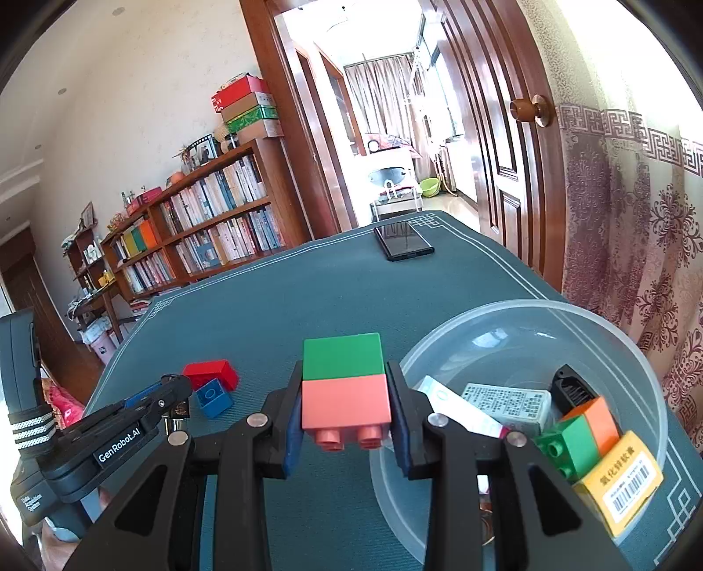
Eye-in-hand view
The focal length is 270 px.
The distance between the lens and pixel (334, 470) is 6.6 in.
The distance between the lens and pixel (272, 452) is 2.6 in.
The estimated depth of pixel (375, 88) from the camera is 139.2 in.
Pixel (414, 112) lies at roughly 140.8 in from the camera.
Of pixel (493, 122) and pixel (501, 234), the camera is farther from pixel (501, 234).
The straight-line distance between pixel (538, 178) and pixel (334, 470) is 27.2 in.
